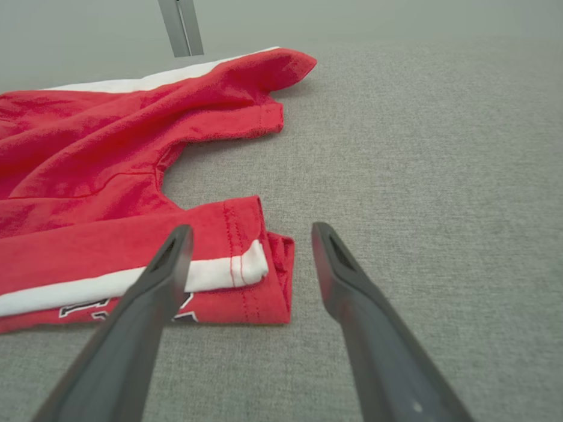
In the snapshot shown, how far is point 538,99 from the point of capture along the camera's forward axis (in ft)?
0.818

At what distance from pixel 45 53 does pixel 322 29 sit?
0.676 m

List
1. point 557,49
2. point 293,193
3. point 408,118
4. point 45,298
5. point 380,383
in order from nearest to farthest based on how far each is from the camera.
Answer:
1. point 380,383
2. point 45,298
3. point 293,193
4. point 408,118
5. point 557,49

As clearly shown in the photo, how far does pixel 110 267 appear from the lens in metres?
0.133

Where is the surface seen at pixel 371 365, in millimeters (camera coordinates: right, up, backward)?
(20, -34, -68)

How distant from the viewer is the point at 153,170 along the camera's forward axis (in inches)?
6.82

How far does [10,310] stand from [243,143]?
0.168 meters

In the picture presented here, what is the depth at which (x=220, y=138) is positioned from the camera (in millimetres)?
201

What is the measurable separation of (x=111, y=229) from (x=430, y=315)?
0.514 ft

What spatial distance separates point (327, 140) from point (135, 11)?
2.161 feet

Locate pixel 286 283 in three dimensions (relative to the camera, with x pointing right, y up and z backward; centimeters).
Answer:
(0.3, -3.4, -14.3)

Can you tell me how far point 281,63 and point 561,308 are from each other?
0.720 feet

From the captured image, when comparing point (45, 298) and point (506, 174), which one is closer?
point (45, 298)

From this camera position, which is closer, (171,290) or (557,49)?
(171,290)

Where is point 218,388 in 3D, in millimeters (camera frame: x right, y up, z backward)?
(-26, -74, -121)

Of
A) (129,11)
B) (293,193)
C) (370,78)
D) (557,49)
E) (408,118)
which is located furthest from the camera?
(129,11)

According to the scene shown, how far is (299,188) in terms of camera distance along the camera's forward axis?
186 millimetres

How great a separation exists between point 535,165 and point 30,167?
0.328m

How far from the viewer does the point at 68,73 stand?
14.03 inches

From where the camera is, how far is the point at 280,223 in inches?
6.67

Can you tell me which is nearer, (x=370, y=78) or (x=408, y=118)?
(x=408, y=118)

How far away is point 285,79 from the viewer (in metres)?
0.244

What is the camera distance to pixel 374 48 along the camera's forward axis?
0.342m
